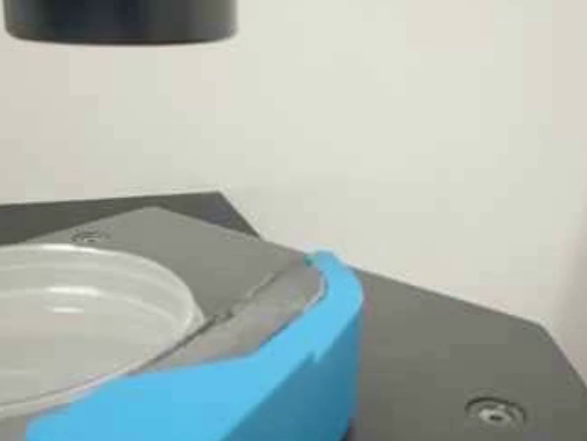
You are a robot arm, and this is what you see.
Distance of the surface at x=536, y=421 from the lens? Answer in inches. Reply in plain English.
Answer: The distance between the lens and the surface at x=536, y=421 is 6.1 in.
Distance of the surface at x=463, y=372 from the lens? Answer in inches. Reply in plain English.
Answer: The distance between the lens and the surface at x=463, y=372 is 6.7 in.
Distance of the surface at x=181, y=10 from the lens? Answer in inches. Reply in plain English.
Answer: The distance between the lens and the surface at x=181, y=10 is 5.9 in.
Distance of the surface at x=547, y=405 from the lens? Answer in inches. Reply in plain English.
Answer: The distance between the lens and the surface at x=547, y=405 is 6.2 in.
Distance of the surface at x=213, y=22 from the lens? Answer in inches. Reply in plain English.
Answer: The distance between the lens and the surface at x=213, y=22 is 6.1 in.
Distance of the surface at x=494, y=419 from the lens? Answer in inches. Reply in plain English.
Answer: The distance between the lens and the surface at x=494, y=419 is 6.2 in.
